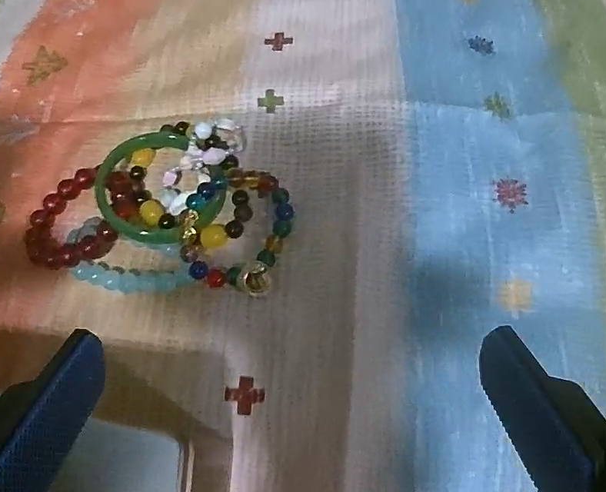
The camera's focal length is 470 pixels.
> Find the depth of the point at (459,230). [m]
roughly 0.243 metres
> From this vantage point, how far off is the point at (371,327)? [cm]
roughly 22.8 centimetres
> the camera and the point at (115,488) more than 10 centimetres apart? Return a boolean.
true
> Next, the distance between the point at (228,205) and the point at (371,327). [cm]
roughly 10.2 centimetres
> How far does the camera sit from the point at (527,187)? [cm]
roughly 25.0 centimetres
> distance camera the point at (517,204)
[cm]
roughly 24.7 centimetres
